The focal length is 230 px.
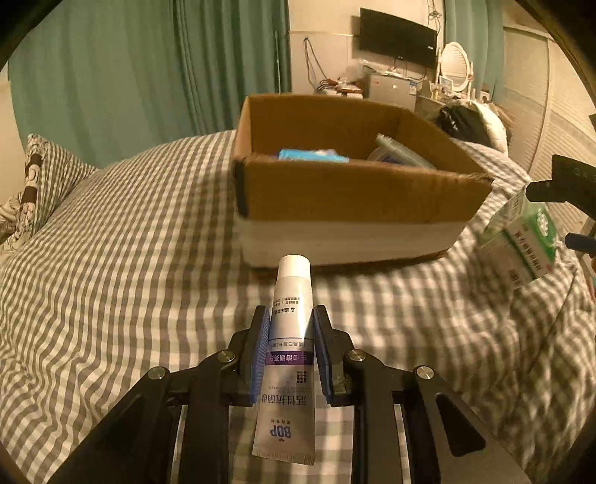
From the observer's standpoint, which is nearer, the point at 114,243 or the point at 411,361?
the point at 411,361

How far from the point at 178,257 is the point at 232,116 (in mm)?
2015

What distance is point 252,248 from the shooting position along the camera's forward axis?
0.161 m

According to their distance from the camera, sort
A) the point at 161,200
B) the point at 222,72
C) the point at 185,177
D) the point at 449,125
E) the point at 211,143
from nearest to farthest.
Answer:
the point at 161,200 → the point at 185,177 → the point at 211,143 → the point at 449,125 → the point at 222,72

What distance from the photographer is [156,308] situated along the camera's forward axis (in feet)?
0.608

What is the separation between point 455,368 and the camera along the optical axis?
13.7 cm

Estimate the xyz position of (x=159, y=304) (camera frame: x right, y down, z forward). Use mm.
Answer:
(-123, 47, 187)

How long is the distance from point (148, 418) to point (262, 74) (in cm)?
217.1

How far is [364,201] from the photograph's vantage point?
0.438ft

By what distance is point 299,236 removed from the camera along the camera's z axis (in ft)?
0.505

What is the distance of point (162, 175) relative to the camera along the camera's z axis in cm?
33.7

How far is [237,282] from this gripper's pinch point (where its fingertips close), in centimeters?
8.0

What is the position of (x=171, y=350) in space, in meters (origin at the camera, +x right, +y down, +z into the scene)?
(-0.101, 0.081, 0.166)

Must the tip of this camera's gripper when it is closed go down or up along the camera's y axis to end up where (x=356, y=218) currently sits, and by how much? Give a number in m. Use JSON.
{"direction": "up", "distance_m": 0.059}

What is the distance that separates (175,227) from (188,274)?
79mm

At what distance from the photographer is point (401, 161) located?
0.662ft

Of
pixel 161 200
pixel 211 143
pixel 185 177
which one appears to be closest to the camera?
pixel 161 200

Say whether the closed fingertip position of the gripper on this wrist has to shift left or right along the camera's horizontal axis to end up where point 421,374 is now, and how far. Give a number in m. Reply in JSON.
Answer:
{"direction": "right", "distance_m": 0.046}

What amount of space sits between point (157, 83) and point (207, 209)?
5.311ft

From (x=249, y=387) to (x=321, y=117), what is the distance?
29.5 centimetres

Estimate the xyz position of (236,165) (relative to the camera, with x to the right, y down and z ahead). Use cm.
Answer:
(-2.9, -4.8, 11.5)

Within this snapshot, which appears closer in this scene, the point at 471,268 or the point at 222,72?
the point at 471,268

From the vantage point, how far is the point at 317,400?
0.133 meters

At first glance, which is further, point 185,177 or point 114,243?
point 185,177

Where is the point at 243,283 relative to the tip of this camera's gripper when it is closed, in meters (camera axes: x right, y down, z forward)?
(-0.040, -0.011, 0.063)

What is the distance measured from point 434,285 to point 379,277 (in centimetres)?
6.1

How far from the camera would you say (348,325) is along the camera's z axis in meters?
0.167
